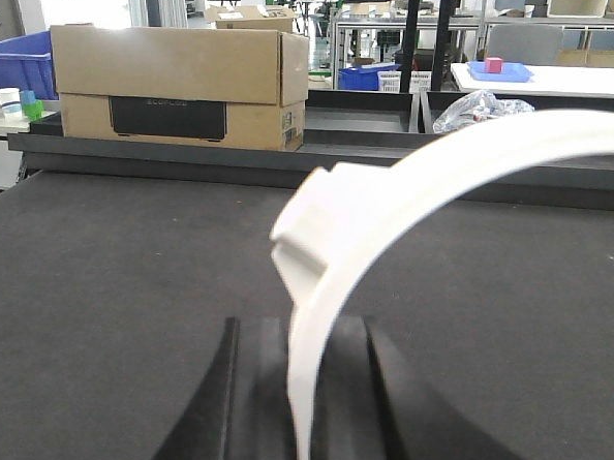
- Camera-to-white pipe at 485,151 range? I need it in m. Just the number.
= 0.09
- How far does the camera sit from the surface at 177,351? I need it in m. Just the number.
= 0.59
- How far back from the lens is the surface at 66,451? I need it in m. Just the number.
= 0.47
